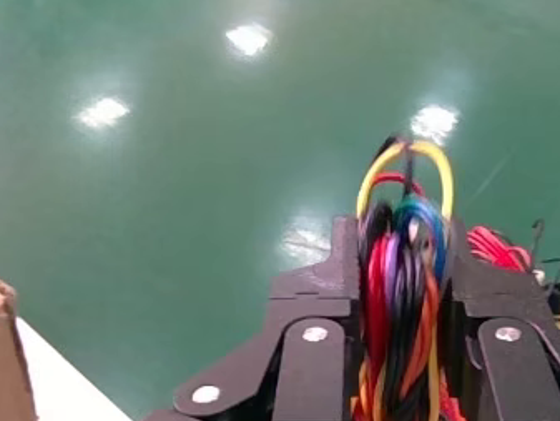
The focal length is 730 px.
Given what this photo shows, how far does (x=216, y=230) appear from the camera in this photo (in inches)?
73.64

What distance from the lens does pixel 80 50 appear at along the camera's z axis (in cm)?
240.3

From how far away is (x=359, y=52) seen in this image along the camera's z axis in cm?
264.8

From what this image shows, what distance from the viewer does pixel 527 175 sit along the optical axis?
7.285 ft

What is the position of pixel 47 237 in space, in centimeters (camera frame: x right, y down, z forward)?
(-54.6, 6.5, 178.1)

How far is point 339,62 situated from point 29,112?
1055 millimetres

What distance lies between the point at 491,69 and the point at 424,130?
0.567 metres

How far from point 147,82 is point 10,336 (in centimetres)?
198.7

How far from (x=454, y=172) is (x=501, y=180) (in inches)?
5.78

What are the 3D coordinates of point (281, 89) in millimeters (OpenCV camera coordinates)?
(12, -396, 2398)

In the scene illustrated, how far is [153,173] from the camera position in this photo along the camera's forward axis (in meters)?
2.003

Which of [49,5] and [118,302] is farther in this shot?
[49,5]

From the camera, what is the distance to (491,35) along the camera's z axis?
2909mm

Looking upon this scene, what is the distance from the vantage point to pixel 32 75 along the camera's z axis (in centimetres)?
227.3

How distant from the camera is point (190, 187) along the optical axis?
198.2cm

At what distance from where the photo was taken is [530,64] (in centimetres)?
278.1

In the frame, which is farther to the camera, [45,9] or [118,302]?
[45,9]

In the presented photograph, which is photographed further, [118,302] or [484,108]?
[484,108]

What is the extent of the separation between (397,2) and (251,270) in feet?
5.545

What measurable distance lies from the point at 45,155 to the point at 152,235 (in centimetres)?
40.8

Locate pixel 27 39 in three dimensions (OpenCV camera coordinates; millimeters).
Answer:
(-798, -545, 2416)
